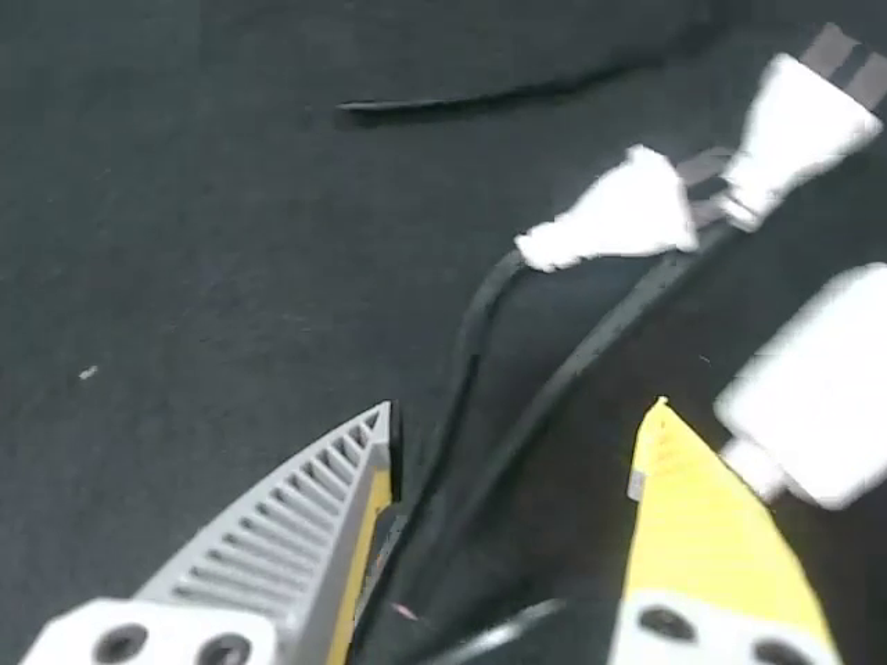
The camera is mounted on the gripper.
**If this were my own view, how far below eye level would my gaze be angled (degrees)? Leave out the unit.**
83

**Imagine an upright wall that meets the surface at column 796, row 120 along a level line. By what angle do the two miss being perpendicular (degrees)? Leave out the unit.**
10

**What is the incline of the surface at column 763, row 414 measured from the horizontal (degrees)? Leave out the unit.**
26

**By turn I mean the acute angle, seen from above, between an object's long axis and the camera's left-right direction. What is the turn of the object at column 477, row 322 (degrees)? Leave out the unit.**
67

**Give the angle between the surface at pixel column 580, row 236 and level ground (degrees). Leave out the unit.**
26

